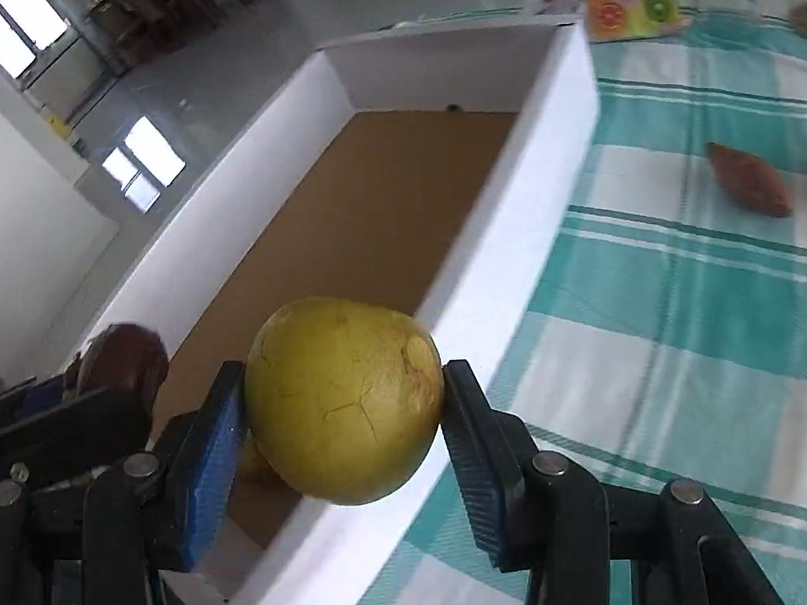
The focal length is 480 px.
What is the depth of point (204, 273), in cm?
46.7
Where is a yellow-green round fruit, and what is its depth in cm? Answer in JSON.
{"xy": [341, 379], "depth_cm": 9.3}
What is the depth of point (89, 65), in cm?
436.0
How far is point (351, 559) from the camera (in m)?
0.220
